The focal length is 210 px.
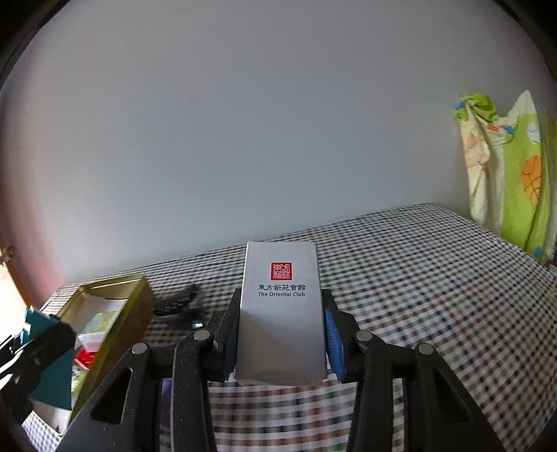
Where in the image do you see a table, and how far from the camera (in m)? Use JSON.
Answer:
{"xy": [435, 278], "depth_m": 0.225}

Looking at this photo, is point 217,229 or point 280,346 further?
point 217,229

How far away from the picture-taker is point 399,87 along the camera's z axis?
331 millimetres

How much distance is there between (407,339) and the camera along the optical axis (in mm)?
165

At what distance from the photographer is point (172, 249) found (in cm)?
43.8

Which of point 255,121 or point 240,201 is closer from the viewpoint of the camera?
point 255,121

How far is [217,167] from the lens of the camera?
38.0 centimetres

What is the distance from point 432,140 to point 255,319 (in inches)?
21.65

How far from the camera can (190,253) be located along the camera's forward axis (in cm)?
44.6

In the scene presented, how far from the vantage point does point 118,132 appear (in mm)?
319

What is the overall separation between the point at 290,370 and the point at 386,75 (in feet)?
1.725

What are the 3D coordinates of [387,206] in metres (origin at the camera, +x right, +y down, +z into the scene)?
(0.245, -0.075, 0.443)

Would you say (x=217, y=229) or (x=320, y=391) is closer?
(x=320, y=391)

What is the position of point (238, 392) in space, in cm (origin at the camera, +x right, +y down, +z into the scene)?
(-3.8, 13.7, 15.4)

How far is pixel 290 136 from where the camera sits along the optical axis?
1.209 feet

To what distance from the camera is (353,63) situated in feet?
1.013

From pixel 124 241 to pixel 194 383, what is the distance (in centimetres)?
51.2

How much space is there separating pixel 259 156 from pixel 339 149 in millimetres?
157
